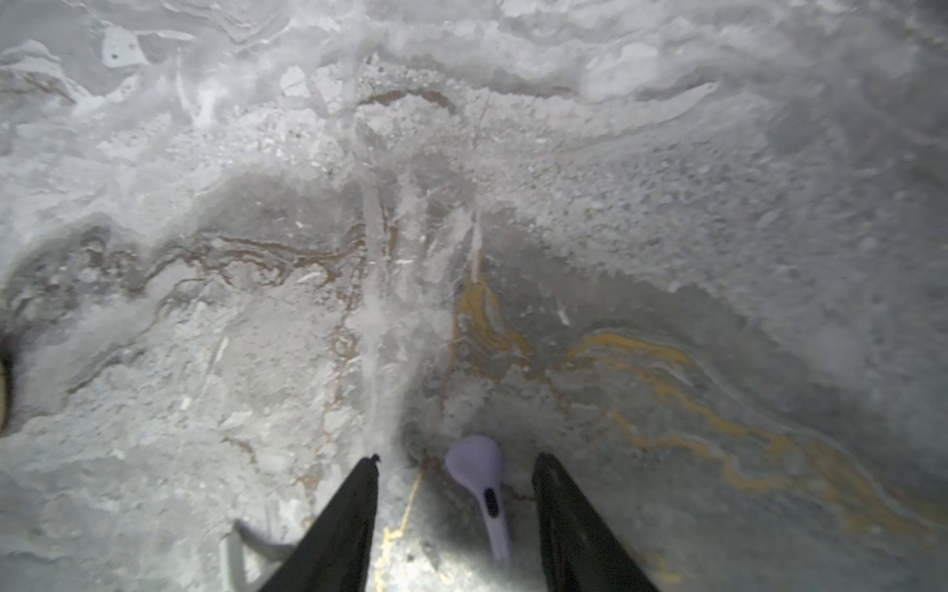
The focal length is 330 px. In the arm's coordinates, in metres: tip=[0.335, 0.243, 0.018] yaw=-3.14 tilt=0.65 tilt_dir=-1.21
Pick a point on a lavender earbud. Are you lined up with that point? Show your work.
Lavender earbud: at (484, 486)
Where the gripper would land if it went straight down: (460, 463)
Gap right in the picture ≈ 0.008 m
Gap up in the picture ≈ -0.005 m
Picture right, in the arm's axes = (cos(yaw), sin(yaw)) = (cos(-3.14), sin(-3.14)) = (-1.000, -0.002)
Picture up, in the arm's axes = (-sin(yaw), cos(yaw)) = (0.002, -1.000)
Move = gap right × picture right + gap up × picture up = 0.008 × (-1.000, -0.002) + (-0.005) × (0.002, -1.000) = (-0.008, 0.005) m
Target = tip + move = (0.335, 0.243) + (-0.008, 0.005) = (0.327, 0.248) m
Distance to move = √((-0.008)² + 0.005²) = 0.009 m
Lined up (within 0.02 m)? 0.009 < 0.02, so yes
